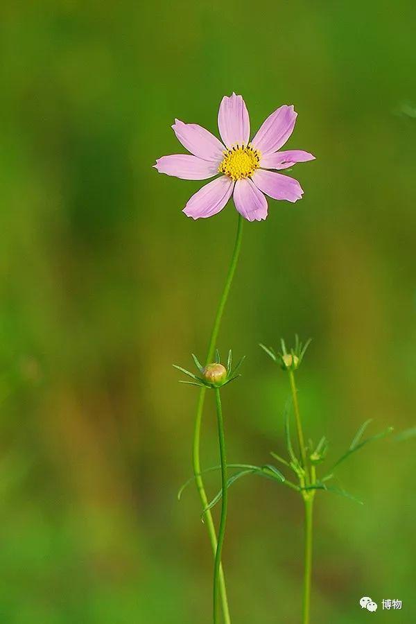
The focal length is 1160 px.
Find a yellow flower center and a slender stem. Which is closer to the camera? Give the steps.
Yellow flower center: at (240, 162), depth ≈ 43.8 cm
Slender stem: at (298, 420), depth ≈ 39.4 cm
Depths: 39.4 < 43.8
Closer: slender stem
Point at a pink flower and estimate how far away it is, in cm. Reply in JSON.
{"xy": [237, 161], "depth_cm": 43.8}
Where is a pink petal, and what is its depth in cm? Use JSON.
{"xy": [186, 166], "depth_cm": 44.4}
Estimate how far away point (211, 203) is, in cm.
43.3
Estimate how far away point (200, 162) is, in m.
0.451
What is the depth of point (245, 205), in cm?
41.9
